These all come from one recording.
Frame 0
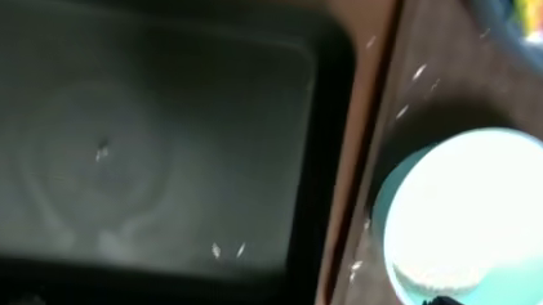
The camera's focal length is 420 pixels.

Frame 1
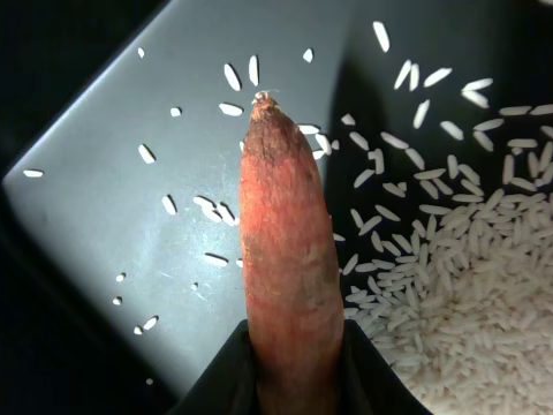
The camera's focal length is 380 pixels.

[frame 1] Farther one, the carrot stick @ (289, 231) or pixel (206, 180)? Pixel (206, 180)
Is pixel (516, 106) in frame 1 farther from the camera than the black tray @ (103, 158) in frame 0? Nope
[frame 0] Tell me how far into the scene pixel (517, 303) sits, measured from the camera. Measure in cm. 28.2 cm
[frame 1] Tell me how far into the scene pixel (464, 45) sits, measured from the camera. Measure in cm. 8.5 cm
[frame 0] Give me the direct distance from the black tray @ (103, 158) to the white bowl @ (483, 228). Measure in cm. 25.8 cm
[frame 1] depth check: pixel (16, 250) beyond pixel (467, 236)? Yep
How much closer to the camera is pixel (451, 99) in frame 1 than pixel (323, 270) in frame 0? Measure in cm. 19.2 cm
